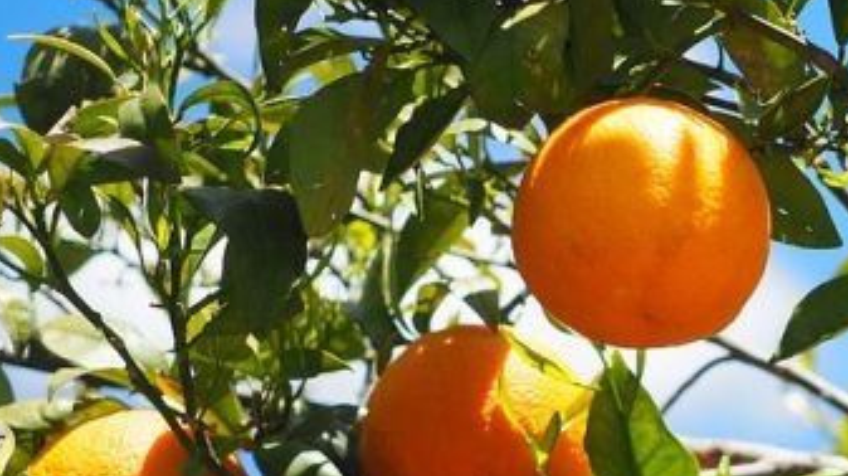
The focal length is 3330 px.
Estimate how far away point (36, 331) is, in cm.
109.1
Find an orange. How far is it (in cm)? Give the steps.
Position in the image: (642, 225)
Endpoints: (517, 202), (768, 245)
Apparent size = √((768 - 517)² + (245 - 202)²) = 255 px
True size ≈ 7.1 cm
Depth = focal length × true size / apparent size = 3330 × 7.1 / 255 = 92.7 cm
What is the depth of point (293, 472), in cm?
103.0
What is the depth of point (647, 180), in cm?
92.0
